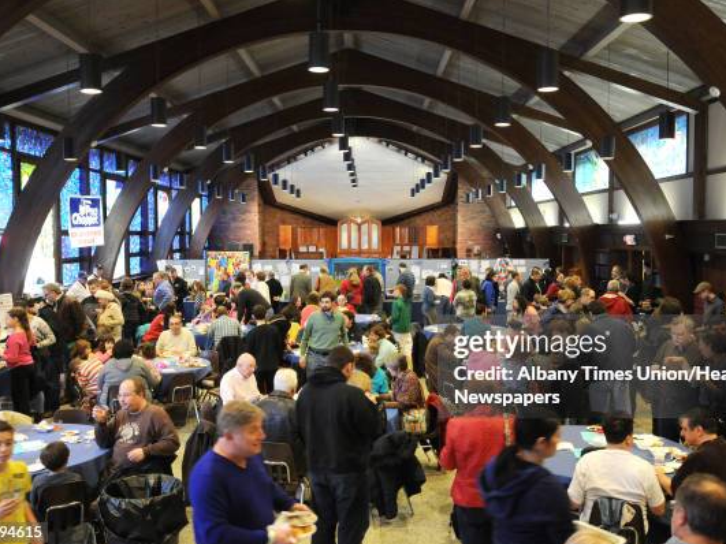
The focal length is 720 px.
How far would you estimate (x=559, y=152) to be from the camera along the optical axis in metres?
20.0

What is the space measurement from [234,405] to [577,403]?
4.27 m

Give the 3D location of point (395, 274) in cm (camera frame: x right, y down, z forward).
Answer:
(77, 5, 1700)

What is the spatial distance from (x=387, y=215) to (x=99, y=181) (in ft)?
48.3

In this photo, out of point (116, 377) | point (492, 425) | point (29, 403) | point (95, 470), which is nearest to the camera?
point (492, 425)

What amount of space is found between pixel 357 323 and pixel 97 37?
576 cm

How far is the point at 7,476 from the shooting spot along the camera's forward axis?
11.9 ft

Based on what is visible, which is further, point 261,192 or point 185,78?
point 261,192

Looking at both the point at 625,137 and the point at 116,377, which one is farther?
the point at 625,137

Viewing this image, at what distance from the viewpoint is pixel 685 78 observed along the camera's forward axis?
1140 cm

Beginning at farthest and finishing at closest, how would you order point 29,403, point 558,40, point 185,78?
point 185,78 → point 558,40 → point 29,403

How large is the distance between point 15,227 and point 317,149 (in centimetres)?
1484

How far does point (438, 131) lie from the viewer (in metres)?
19.0

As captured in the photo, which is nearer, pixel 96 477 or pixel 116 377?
pixel 96 477

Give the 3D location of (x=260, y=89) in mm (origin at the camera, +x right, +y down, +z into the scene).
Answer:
(-2090, -3720, 14755)

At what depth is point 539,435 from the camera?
2.85m

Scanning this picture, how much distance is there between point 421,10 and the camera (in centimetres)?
1095

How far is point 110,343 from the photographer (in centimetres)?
721

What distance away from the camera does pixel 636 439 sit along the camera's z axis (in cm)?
519

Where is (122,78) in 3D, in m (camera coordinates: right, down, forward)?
(-3.79, -3.05, 11.40)

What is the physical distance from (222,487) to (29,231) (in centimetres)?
1057

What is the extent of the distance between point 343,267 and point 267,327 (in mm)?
10325

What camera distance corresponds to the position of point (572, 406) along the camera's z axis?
637 centimetres
